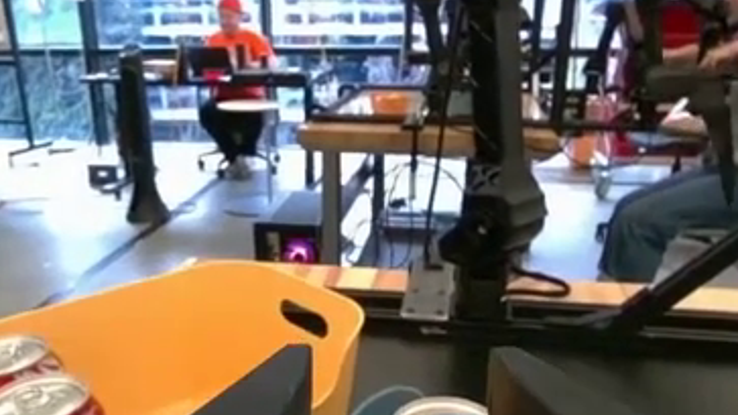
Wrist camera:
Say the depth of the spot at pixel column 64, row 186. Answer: around 167.1 inches
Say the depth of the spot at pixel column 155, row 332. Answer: around 19.9 inches
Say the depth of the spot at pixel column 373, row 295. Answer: around 29.9 inches
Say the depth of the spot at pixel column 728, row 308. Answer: around 28.6 inches
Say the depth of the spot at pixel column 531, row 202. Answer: around 25.8 inches
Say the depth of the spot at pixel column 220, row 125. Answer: around 157.7 inches
